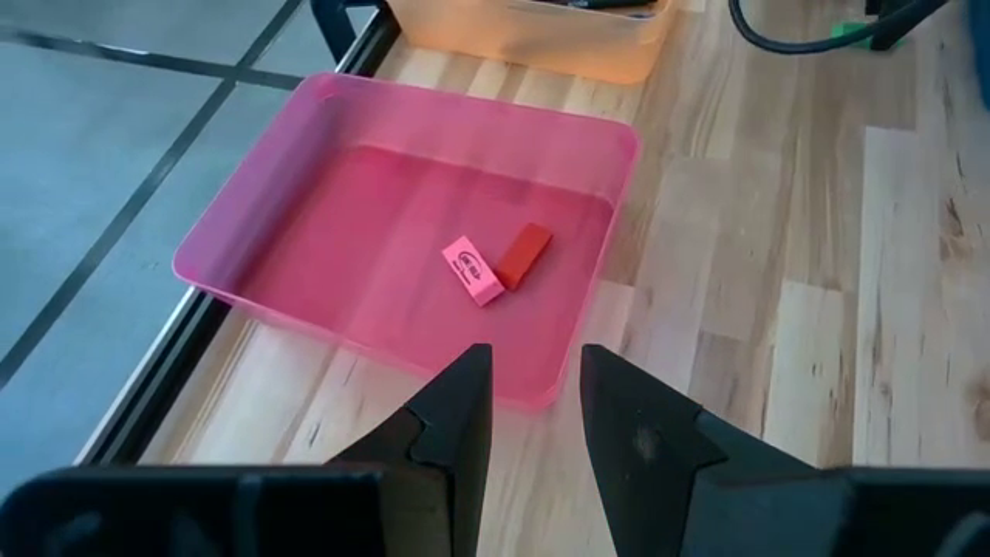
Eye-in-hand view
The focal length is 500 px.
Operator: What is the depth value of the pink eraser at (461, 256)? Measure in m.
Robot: Looks like 0.352 m.
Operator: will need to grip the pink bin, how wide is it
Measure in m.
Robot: Looks like 0.260 m.
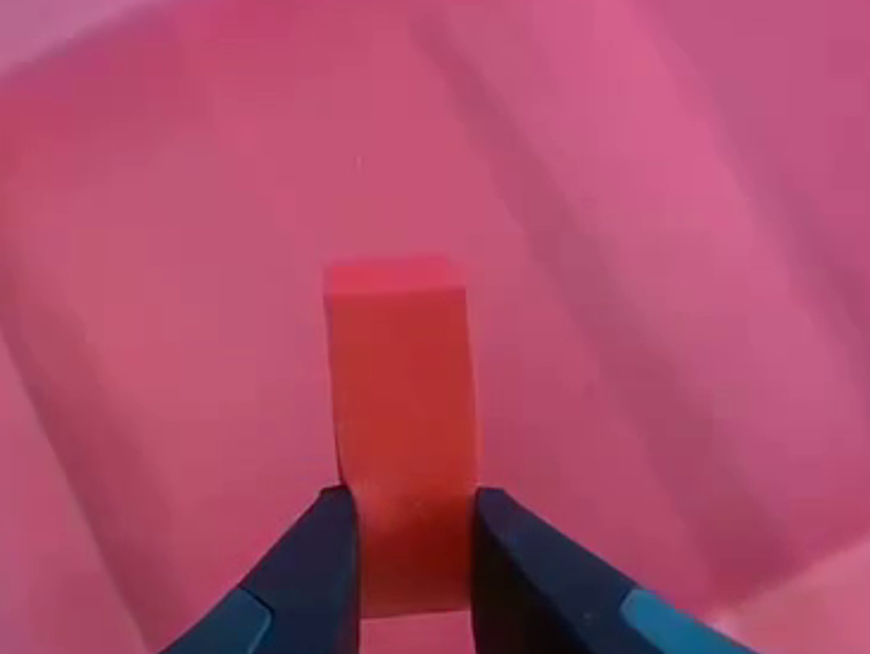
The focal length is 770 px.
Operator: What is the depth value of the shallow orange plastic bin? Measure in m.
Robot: Looks like 0.163 m.
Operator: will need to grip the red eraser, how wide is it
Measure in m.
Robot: Looks like 0.017 m.
